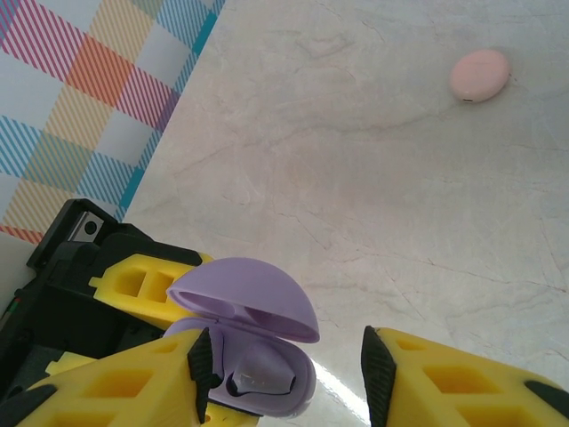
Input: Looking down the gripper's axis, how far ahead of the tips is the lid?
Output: 0.3 inches
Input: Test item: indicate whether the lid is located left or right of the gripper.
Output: left
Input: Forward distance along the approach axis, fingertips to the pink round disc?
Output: 11.0 inches
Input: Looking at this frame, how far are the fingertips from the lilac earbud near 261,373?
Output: 0.5 inches
